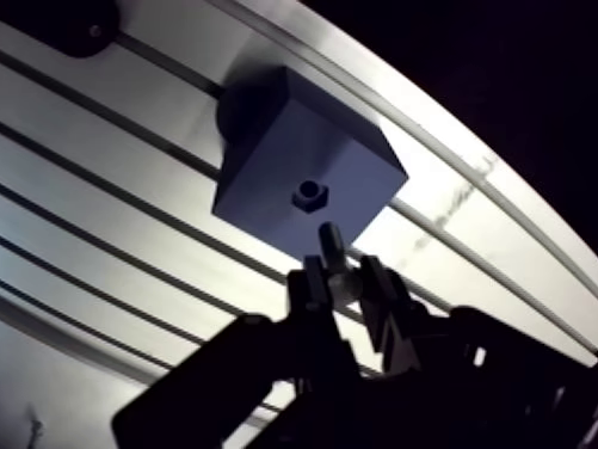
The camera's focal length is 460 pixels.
Which of the blue block at pixel (282, 143) and the bolt at pixel (332, 248) is at the front, depth-wise? the bolt
I need the actual distance from the blue block at pixel (282, 143) to the spot at pixel (88, 398), not the on-screen one. A rough figure will do. Don't use digits. thirty-six centimetres
Report the depth value at the spot at pixel (13, 411). A rough figure will do. Don't use digits. forty-four centimetres
